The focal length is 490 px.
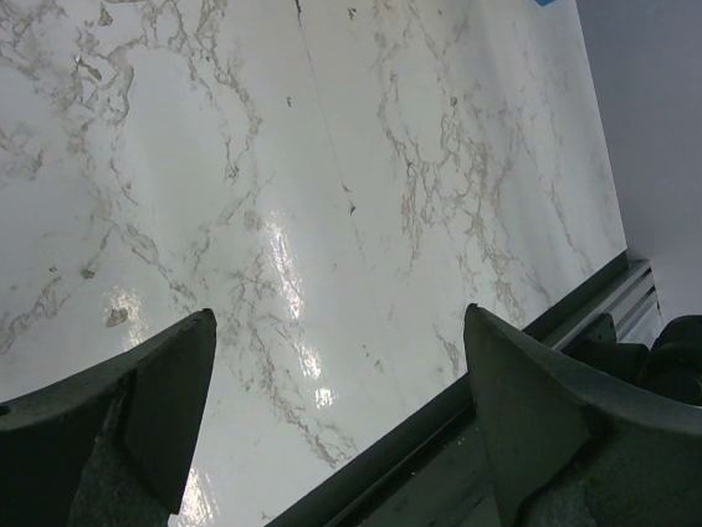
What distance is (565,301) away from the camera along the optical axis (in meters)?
0.565

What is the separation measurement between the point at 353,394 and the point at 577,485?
258mm

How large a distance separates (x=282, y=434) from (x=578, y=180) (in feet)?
1.636

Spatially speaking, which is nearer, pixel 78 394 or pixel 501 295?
pixel 78 394

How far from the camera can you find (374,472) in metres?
0.345

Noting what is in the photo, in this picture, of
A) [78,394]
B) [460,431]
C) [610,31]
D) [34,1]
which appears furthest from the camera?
[610,31]

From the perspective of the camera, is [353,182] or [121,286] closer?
[121,286]

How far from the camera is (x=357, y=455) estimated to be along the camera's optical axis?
326mm

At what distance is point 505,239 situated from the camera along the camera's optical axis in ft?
1.563

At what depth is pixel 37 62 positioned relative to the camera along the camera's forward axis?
218mm

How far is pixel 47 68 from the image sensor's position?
22.0 centimetres

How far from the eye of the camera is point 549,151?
1.847ft

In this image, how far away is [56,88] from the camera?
0.222 metres

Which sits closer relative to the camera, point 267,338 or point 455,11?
point 267,338

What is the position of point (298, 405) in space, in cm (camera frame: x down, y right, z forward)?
(8.7, -3.2, 29.8)

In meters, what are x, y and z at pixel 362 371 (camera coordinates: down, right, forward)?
(0.074, 0.007, 0.335)

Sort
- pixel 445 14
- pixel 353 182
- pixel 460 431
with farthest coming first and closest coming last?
pixel 445 14
pixel 460 431
pixel 353 182

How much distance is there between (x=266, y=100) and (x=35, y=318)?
0.179 metres

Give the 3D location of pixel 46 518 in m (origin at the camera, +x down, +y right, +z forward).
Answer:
(0.036, -0.043, 0.067)

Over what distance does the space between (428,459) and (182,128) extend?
0.955ft

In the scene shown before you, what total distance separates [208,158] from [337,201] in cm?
9.6

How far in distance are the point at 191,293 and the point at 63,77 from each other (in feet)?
0.395

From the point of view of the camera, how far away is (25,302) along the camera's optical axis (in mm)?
207
